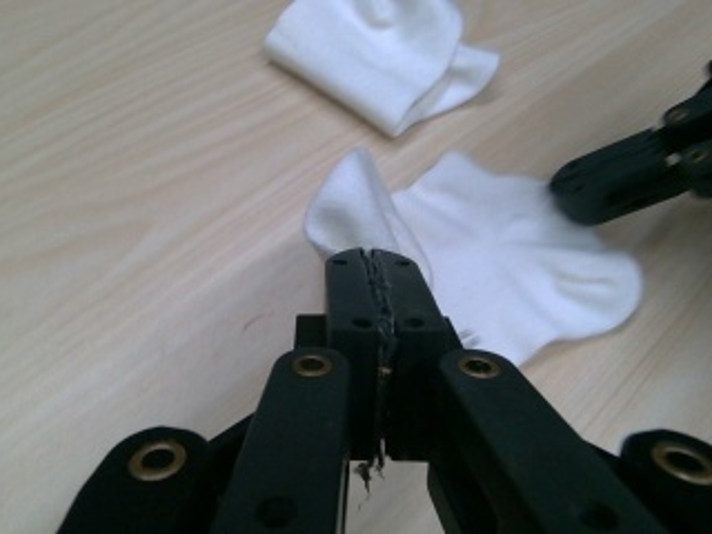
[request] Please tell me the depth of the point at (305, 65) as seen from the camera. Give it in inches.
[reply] Approximately 8.9 in.
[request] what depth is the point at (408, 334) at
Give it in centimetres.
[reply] I'd say 7.9 cm.
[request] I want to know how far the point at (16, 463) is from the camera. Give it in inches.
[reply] Around 5.4 in.
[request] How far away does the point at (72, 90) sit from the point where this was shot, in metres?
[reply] Roughly 0.215 m from the viewpoint.
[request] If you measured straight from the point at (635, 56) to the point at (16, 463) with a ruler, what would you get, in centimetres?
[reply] Just about 34.6 cm.
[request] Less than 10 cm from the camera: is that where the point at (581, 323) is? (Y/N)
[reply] N
